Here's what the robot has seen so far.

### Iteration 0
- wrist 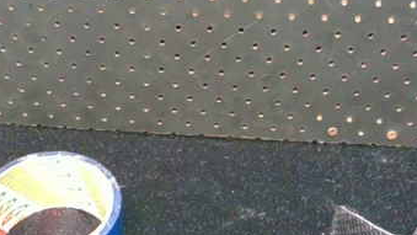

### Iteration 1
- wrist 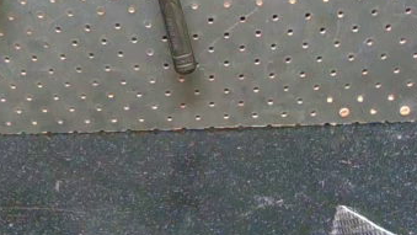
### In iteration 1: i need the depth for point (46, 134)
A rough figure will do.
13 inches

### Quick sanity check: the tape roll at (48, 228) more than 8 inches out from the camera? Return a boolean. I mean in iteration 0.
true

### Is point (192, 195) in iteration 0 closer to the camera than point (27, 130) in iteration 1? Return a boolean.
true

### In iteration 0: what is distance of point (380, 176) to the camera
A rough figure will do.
13 inches

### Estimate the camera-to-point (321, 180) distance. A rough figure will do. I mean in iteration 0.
12 inches

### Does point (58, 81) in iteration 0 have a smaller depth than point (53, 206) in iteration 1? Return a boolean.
false

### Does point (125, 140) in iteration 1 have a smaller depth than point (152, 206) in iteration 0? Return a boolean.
false

